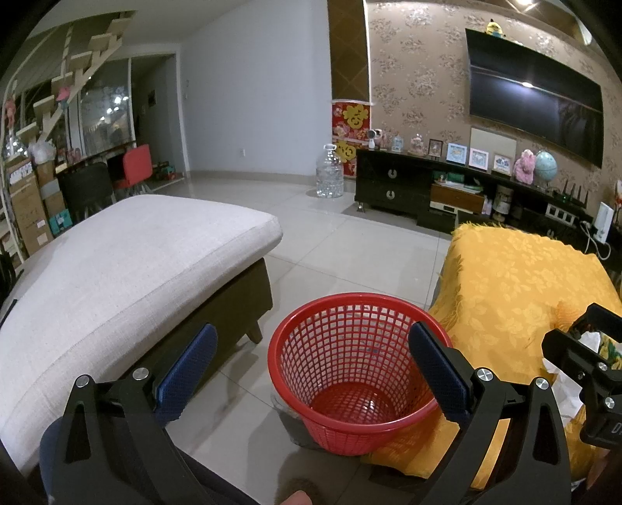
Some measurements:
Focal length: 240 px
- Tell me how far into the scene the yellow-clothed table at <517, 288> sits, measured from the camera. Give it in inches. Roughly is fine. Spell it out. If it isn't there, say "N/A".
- thirteen inches
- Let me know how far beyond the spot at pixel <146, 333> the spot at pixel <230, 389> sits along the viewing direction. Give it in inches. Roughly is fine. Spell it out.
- twelve inches
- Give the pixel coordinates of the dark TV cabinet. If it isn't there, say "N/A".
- <406, 182>
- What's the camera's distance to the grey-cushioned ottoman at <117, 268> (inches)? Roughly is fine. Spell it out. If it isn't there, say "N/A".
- fourteen inches
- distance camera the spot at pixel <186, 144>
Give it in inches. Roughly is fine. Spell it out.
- one hundred sixteen inches
